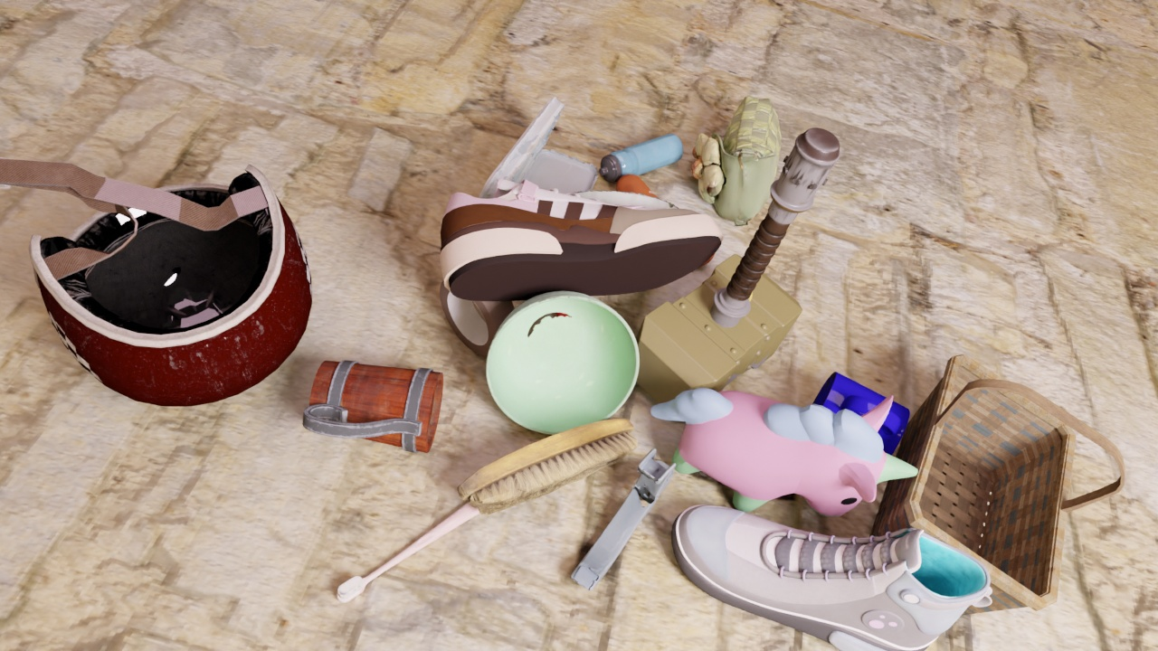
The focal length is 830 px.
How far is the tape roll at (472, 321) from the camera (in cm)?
87.5
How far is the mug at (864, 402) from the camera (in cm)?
87.0
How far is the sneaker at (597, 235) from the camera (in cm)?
84.3
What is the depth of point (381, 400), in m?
0.74
